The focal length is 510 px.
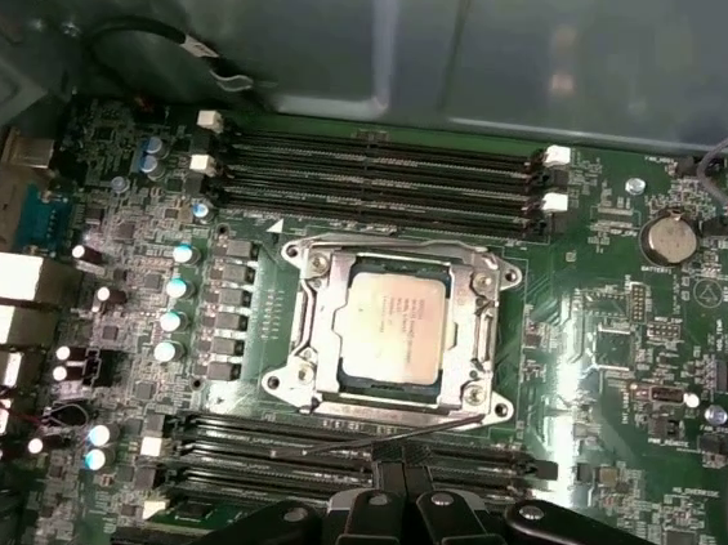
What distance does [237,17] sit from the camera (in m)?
0.18

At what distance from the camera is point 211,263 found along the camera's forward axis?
0.727ft

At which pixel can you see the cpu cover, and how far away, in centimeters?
(316, 324), 21.1 centimeters

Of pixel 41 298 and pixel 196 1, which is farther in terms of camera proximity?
pixel 41 298

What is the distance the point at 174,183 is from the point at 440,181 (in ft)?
0.39

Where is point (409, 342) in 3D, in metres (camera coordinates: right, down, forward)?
(0.018, 0.028, 0.206)

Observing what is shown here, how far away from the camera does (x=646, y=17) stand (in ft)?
0.48

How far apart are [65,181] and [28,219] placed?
0.02 metres

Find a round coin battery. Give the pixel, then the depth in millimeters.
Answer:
(664, 236), 212 millimeters

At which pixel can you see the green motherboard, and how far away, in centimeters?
(590, 313), 21.4 centimeters

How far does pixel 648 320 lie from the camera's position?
213 millimetres

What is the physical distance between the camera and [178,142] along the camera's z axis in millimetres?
232

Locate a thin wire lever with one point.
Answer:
(389, 438)

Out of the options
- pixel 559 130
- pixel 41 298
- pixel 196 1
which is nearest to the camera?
pixel 196 1

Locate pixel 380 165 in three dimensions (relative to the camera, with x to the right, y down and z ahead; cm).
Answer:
(0.7, -4.7, 22.3)

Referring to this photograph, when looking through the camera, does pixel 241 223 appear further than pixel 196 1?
Yes

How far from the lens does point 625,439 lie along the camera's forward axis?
20.5 cm

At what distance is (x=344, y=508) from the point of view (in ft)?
0.36

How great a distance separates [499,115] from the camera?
0.702 ft

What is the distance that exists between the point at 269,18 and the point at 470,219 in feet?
0.37

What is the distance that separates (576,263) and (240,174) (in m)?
0.15
